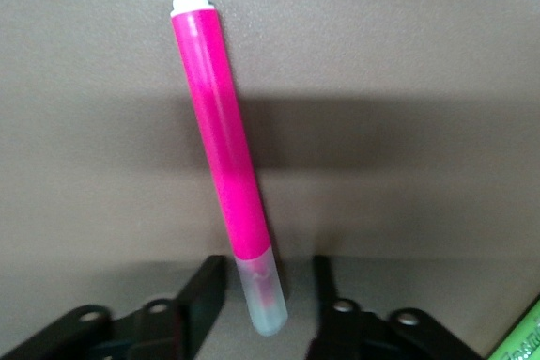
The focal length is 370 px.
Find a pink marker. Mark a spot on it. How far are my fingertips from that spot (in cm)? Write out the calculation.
Where the fingertips would meet: at (265, 276), depth ≈ 16.4 cm
Pink marker: at (194, 16), depth ≈ 11.7 cm
Forward = object depth - fingertip depth = 11.7 - 16.4 = -4.7 cm
Right of the fingertips ≈ -2.0 cm
Down from the fingertips ≈ -10.1 cm
Straight-line distance = √(forward² + right² + down²) = √((-4.7)² + (-2.0)² + (-10.1)²) = 11.3 cm
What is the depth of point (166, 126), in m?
0.135
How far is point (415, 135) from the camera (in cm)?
14.0
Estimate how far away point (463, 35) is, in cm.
13.0
